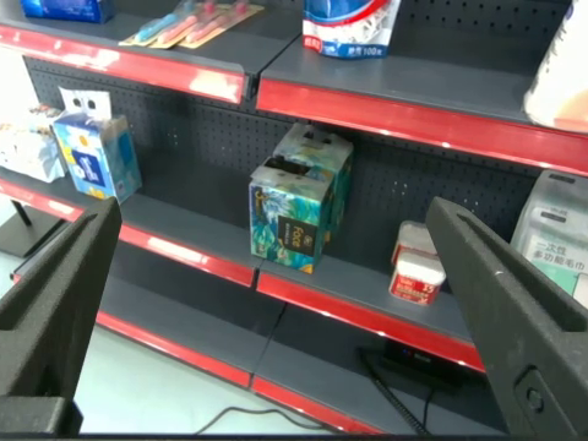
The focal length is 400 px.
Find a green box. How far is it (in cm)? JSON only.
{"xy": [298, 202], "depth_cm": 67.6}
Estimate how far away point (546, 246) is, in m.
0.68
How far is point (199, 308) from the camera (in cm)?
116.9
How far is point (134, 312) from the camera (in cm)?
116.3
